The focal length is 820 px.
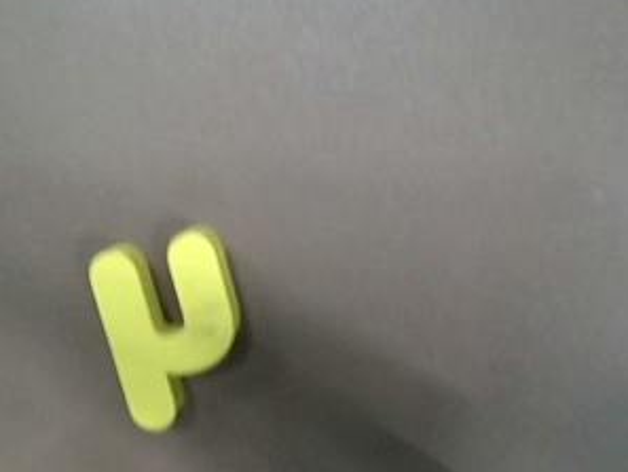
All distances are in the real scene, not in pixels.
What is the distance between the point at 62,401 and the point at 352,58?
0.278 ft

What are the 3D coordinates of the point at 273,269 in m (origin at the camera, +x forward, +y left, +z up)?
(0.150, 0.007, -0.006)

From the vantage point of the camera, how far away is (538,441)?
153 millimetres

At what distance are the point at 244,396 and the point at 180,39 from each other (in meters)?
0.067

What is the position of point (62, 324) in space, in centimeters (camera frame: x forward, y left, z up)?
(15.4, 4.8, -1.7)

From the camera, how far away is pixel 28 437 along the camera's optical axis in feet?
0.520

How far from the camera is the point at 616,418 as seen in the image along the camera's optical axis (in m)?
0.152

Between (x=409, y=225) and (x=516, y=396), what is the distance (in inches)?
1.51

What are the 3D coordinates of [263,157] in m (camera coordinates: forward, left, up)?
(0.147, 0.009, 0.014)

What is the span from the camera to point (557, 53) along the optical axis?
0.142 meters

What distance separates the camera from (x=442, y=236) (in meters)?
0.148

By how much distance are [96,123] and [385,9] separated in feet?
0.181

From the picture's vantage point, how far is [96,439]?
158 millimetres

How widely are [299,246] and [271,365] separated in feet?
0.076

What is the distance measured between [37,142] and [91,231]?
0.019 metres

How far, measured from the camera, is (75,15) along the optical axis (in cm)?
14.5

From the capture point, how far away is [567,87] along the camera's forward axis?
5.61 inches

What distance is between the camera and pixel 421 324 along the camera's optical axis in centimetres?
15.1
